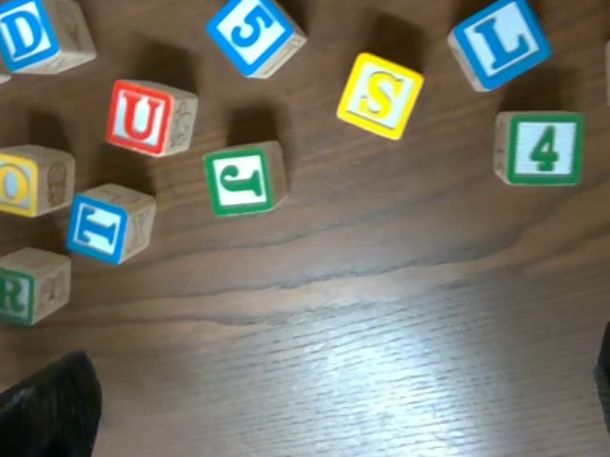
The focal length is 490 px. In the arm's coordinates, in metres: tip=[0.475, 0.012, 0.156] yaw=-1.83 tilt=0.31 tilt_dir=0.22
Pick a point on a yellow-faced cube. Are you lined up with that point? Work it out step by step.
Yellow-faced cube: at (383, 88)
Spot straight below the gripper: (379, 217)
Error right in the picture ≈ 0.002 m
Error up in the picture ≈ 0.063 m
Picture right, in the arm's axes = (cos(yaw), sin(yaw)) = (cos(-1.83), sin(-1.83)) = (-0.256, -0.967)
Picture up, in the arm's axes = (-sin(yaw), cos(yaw)) = (0.967, -0.256)
Move = error right · picture right + error up · picture up = 0.002 · (-0.256, -0.967) + 0.063 · (0.967, -0.256) = (0.060, -0.018) m
Goal = tip + move = (0.475, 0.012) + (0.060, -0.018) = (0.535, -0.006) m
Distance to move = √(0.060² + (-0.018)²) = 0.063 m
Lined up (within 0.02 m)? 0.063 ≥ 0.02, so no
